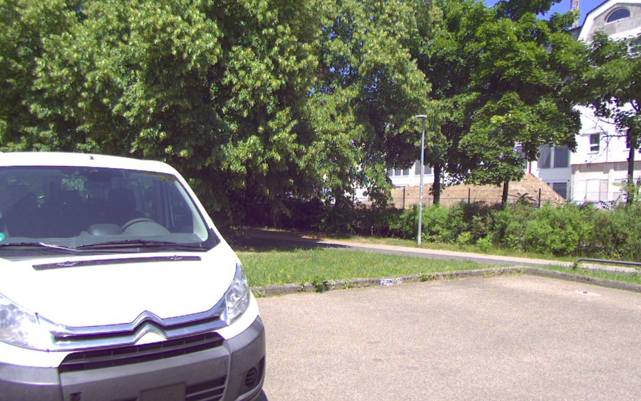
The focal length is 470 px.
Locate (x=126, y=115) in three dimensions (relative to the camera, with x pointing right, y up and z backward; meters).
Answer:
(-4.93, 2.08, -11.61)

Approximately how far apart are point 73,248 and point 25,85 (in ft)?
48.4

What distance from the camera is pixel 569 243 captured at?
1503cm

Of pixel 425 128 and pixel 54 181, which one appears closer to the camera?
pixel 54 181

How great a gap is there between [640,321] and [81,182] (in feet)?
24.1

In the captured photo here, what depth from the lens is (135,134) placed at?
41.3 ft

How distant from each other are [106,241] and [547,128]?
50.0 feet

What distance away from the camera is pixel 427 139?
749 inches

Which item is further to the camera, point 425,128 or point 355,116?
point 355,116

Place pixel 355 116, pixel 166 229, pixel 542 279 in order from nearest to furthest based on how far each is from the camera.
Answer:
pixel 166 229, pixel 542 279, pixel 355 116

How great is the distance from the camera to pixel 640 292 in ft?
29.3

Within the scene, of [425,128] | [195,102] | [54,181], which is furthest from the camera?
[425,128]

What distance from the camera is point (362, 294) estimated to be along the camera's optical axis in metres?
8.23

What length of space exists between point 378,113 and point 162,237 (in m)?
19.5

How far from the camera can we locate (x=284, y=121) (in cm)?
1248

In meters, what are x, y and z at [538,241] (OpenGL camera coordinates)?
(7.68, -1.41, -17.08)

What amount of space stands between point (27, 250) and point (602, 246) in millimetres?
15289

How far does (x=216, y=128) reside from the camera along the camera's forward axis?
1247cm

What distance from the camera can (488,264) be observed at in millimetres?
11532

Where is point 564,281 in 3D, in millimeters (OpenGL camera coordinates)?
(5035, -1620, -10022)

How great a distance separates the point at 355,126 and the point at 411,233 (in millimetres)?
4814

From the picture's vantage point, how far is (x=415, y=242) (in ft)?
56.2

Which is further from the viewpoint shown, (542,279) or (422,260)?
(422,260)
